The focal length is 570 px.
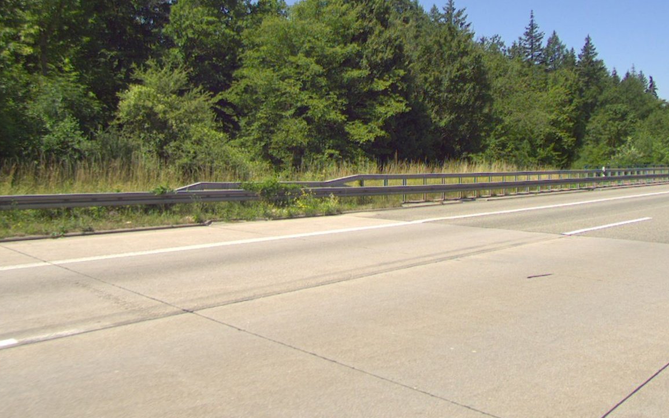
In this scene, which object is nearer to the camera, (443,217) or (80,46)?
(443,217)

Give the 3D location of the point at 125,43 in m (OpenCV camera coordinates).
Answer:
(-15.57, -11.90, 40.76)

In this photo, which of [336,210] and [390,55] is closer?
[336,210]

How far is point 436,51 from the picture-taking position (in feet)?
132

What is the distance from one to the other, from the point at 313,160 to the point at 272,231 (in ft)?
52.2

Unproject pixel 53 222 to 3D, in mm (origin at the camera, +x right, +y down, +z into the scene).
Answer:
(-6154, 306, 12036)

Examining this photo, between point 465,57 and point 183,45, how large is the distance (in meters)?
19.6

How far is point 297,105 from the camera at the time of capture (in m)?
28.2

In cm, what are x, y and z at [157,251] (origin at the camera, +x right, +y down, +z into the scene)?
(-319, 74, 1014)

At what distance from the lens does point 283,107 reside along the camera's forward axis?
34662 millimetres

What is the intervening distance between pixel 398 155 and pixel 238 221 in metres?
17.8

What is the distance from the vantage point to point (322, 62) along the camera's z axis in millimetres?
32439

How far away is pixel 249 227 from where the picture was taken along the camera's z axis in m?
14.4

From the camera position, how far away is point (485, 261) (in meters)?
9.42

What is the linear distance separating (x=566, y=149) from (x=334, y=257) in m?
61.3

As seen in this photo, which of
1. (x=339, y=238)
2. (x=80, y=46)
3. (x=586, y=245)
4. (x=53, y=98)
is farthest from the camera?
(x=80, y=46)

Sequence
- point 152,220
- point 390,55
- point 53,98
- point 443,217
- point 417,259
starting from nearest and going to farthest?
1. point 417,259
2. point 152,220
3. point 443,217
4. point 53,98
5. point 390,55

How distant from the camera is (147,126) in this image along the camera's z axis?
62.7 feet

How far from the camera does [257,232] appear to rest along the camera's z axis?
13.2 metres

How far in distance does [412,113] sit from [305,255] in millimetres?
26208

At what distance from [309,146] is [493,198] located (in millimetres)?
9292

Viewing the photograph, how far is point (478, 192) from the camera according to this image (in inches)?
1042

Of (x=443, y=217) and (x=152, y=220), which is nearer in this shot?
(x=152, y=220)
